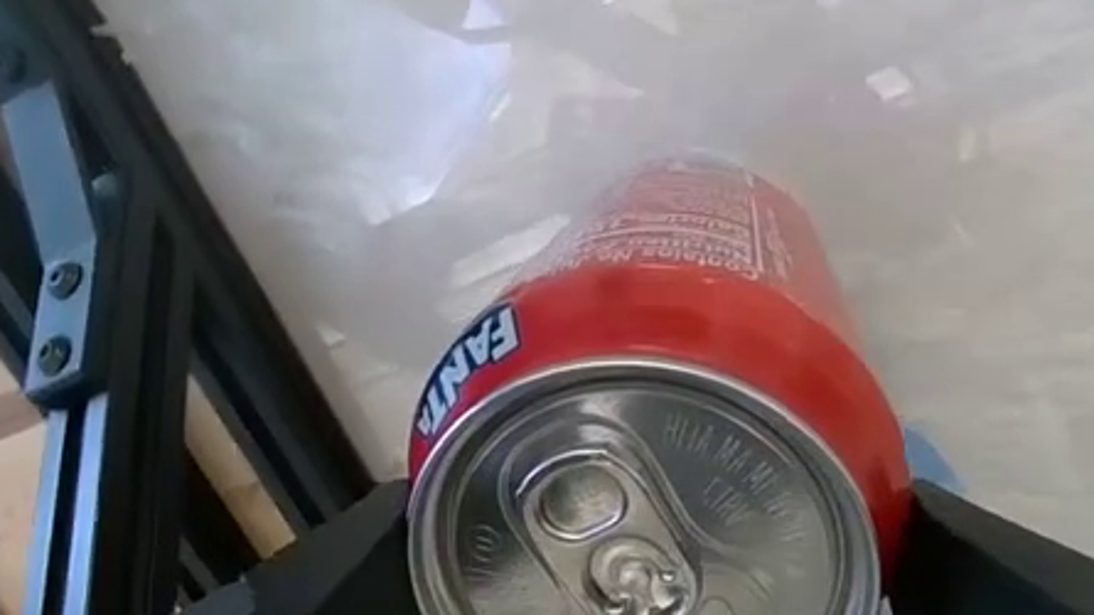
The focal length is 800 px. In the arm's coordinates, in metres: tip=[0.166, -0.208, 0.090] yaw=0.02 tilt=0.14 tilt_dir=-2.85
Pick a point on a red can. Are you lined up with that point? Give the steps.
Red can: pixel (650, 557)
Where the gripper would land: (669, 519)
Gap right in the image ≈ -0.002 m
Gap up in the image ≈ 0.008 m (measured parallel to the ground, though from here the point appears below the landing spot)
Image right, in the arm's axes = (cos(yaw), sin(yaw)) = (cos(0.02), sin(0.02)) = (1.000, 0.020)
Image up, in the arm's axes = (-sin(yaw), cos(yaw)) = (-0.020, 1.000)
Move = gap right × image right + gap up × image up = -0.002 × (1.000, 0.020) + 0.008 × (-0.020, 1.000) = (-0.002, 0.008) m
Goal = tip + move = (0.166, -0.208) + (-0.002, 0.008) = (0.164, -0.200) m
Distance to move = √((-0.002)² + 0.008²) = 0.008 m
Lined up (within 0.02 m)? 0.008 < 0.02, so yes
